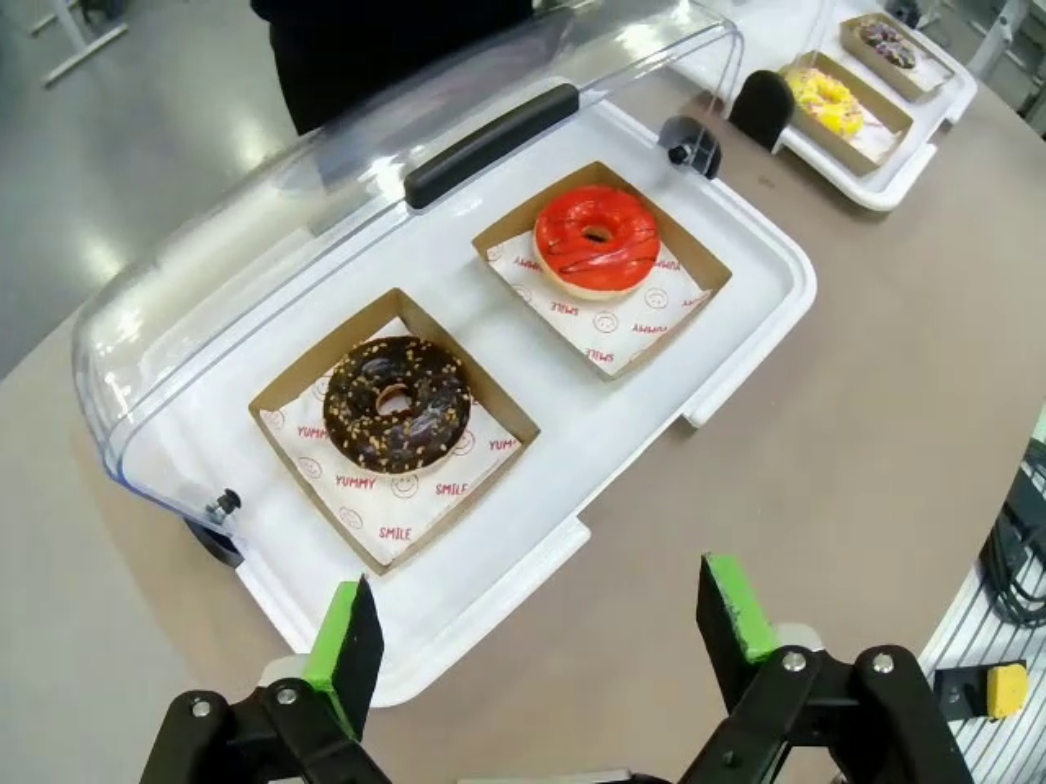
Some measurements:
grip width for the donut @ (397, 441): 9.2 cm
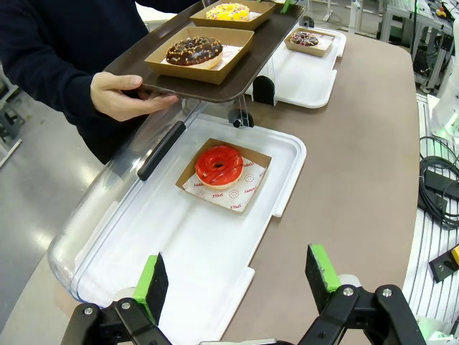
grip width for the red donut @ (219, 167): 9.2 cm
